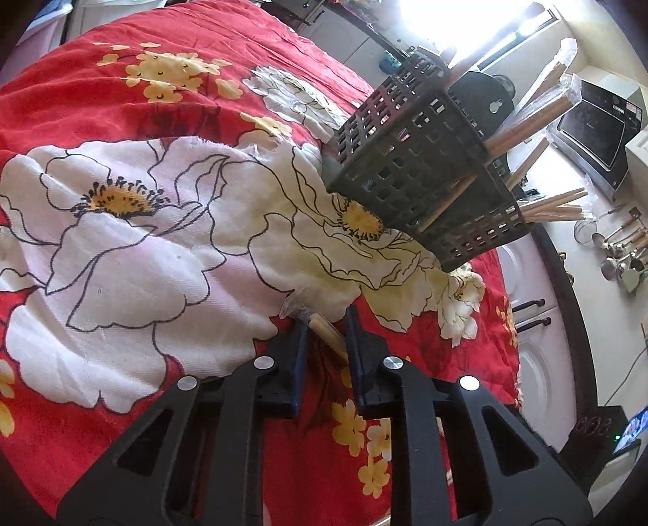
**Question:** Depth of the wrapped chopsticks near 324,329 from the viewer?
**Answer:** I'd say 11.0 centimeters.

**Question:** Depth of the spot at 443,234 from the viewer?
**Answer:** I'd say 19.8 centimeters.

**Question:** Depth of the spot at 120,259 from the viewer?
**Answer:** I'd say 6.9 centimeters.

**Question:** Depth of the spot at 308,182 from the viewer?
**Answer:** I'd say 14.2 centimeters.

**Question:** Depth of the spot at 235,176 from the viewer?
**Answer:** I'd say 11.6 centimeters.

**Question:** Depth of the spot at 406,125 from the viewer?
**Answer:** I'd say 12.1 centimeters.

